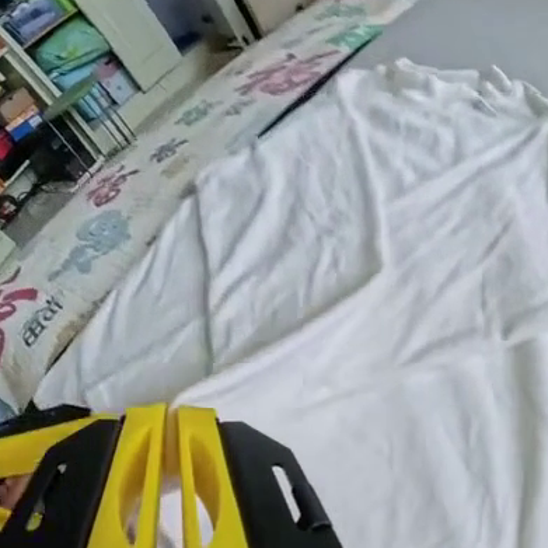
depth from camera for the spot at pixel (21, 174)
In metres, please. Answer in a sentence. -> The distance from the camera to the spot at pixel (21, 174) is 4.416 m.
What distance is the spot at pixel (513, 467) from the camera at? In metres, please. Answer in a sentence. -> The spot at pixel (513, 467) lies at roughly 0.377 m from the camera.
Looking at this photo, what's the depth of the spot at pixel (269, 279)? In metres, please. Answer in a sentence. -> The camera sees the spot at pixel (269, 279) at a depth of 0.696 m.
